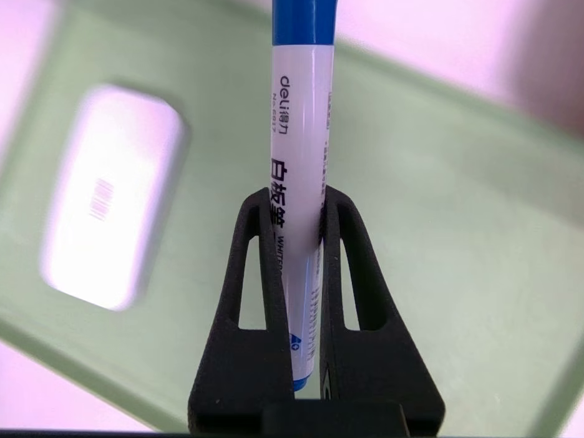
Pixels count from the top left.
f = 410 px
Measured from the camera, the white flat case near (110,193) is 22.9cm away.
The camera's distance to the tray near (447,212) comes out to 24.9cm.
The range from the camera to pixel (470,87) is 24.8cm.
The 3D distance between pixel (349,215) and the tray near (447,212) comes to 14.7cm.
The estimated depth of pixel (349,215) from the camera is 12.2cm.
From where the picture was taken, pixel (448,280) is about 25.0cm away.
